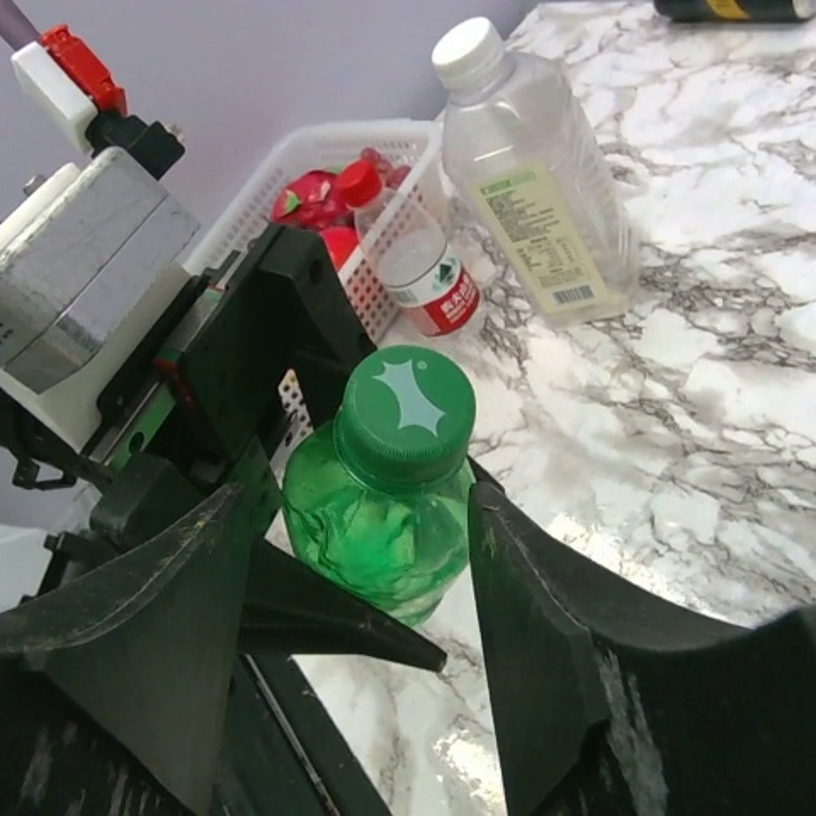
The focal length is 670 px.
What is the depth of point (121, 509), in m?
0.152
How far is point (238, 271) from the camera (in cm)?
19.4
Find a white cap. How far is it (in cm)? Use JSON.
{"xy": [470, 51], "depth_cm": 37.0}
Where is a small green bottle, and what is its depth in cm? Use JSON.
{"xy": [378, 483], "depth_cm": 15.3}
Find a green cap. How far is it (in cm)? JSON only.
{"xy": [405, 420], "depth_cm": 14.4}
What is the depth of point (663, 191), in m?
0.544
